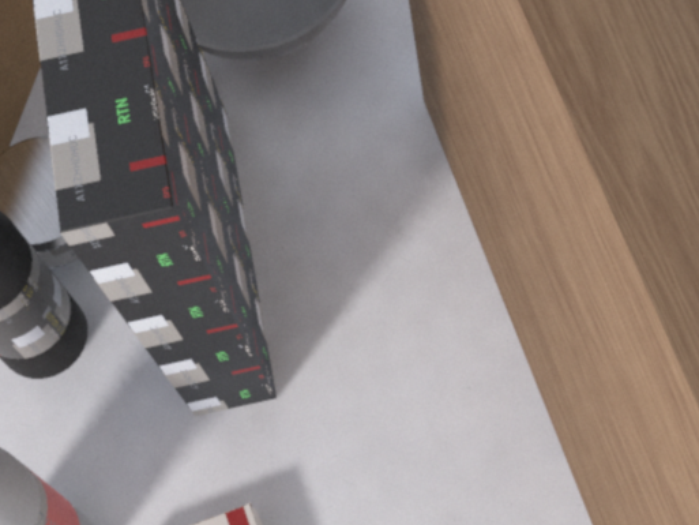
[INFO] viewer distance to the surface at (327,19) (centimetres): 98
[INFO] viewer distance to the surface at (42,180) (centimetres): 97
[INFO] viewer distance to the box seen at (146,158) (centimetres): 68
[INFO] viewer distance to the surface at (236,195) (centimetres): 96
[INFO] viewer distance to the surface at (575,272) (centimetres): 62
[INFO] viewer distance to the surface at (123,146) (centimetres): 69
[INFO] the surface at (671,104) range from camera (centimetres): 52
[INFO] viewer distance to the surface at (359,71) (centimetres): 102
